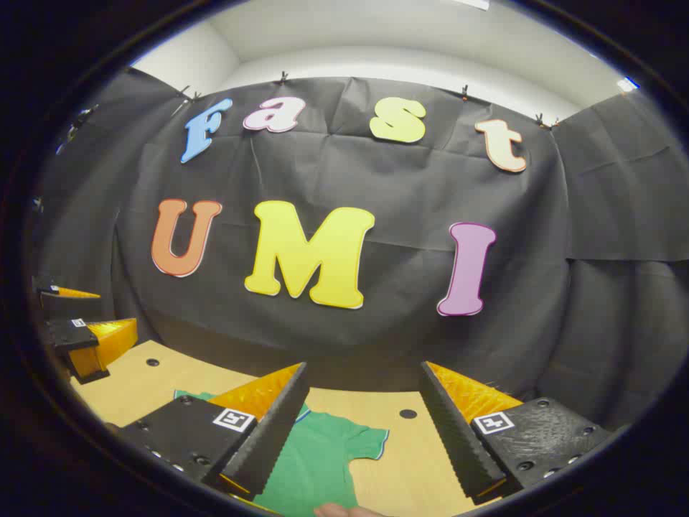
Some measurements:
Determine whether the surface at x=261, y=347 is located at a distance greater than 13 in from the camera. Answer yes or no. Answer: yes
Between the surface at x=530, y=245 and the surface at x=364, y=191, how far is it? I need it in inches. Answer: 23.5
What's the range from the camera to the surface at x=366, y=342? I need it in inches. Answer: 25.2
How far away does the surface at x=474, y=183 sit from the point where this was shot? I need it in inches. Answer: 25.3
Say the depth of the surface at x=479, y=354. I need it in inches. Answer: 23.9
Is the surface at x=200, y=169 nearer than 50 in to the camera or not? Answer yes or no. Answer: yes
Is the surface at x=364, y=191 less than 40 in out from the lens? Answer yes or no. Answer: yes
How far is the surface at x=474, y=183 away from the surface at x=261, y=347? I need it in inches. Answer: 36.4
